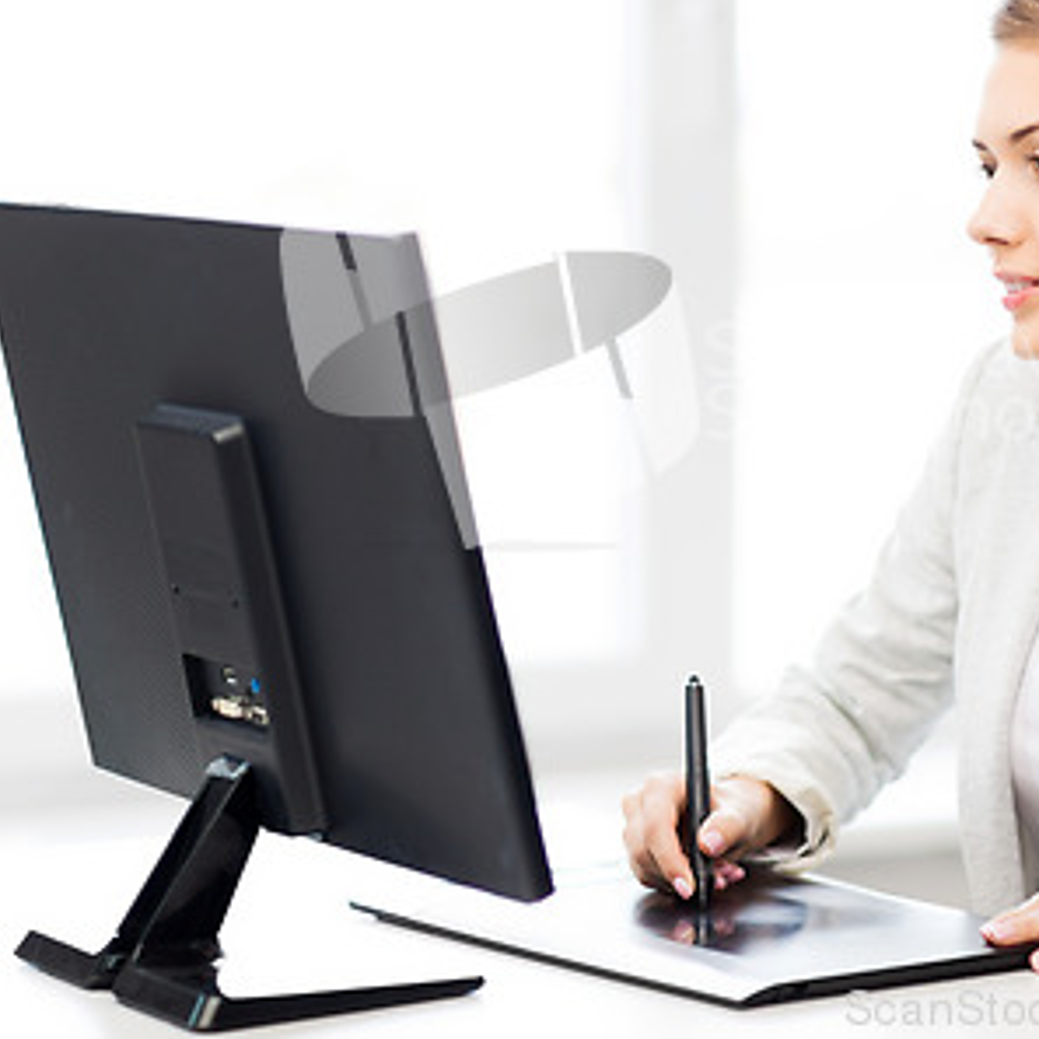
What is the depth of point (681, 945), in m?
2.69
